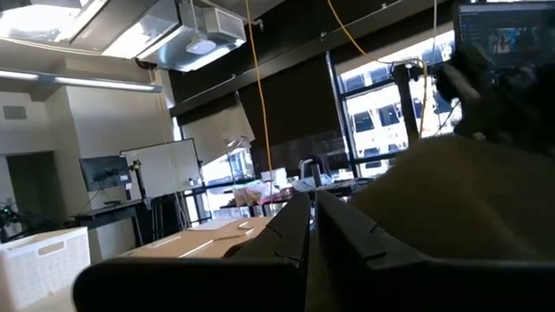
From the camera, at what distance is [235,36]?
3523 millimetres

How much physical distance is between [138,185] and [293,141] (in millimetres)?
1883

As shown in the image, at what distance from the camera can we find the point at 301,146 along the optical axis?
11.895ft

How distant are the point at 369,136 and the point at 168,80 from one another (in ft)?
10.732

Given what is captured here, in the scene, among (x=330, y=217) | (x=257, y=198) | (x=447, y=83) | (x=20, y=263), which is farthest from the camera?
(x=257, y=198)

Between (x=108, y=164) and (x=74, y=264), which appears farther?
(x=108, y=164)

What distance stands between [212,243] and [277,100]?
271.7 cm

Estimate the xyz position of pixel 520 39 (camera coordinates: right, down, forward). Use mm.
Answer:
(909, -453, 1048)

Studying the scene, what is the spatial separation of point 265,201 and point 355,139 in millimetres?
1543

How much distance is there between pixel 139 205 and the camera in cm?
280.0

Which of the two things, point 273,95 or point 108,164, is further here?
point 273,95

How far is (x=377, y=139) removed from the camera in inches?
130.62

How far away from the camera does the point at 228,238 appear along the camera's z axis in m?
1.327

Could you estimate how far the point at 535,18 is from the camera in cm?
107.3

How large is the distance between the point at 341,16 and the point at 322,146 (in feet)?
5.094

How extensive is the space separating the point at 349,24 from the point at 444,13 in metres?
0.964

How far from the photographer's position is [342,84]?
3.436 meters

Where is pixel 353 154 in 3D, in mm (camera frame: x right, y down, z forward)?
(894, -56, 3421)

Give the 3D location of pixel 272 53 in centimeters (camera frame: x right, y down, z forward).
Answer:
(-9.6, -140.9, 372.2)

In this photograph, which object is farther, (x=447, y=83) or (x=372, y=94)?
(x=372, y=94)

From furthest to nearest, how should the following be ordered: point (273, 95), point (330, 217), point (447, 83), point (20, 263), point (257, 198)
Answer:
1. point (273, 95)
2. point (257, 198)
3. point (20, 263)
4. point (447, 83)
5. point (330, 217)

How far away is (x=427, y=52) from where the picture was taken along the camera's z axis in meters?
2.960

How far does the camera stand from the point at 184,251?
124.9cm
